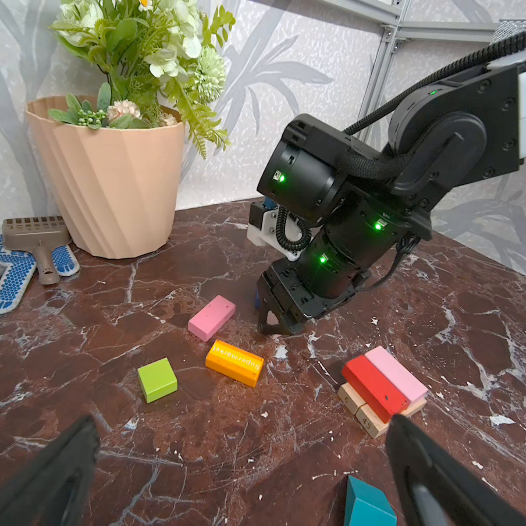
If the image is given a quarter turn clockwise, would the orange block at (230, 360) end up below or above the blue cube at (367, 506)? Answer: Above
Hit the blue cube at (367, 506) from its right side, as seen in the image: would it move toward the picture's middle? Answer: Yes
With x increasing rightward in the image, would sorting the list [the orange block at (230, 360), the pale pink block at (399, 377)] by descending x leave it unchanged? Answer: No
If someone crossed the pale pink block at (399, 377) over to the gripper's opposite side, would it move left or right as seen by the camera? Answer: Left
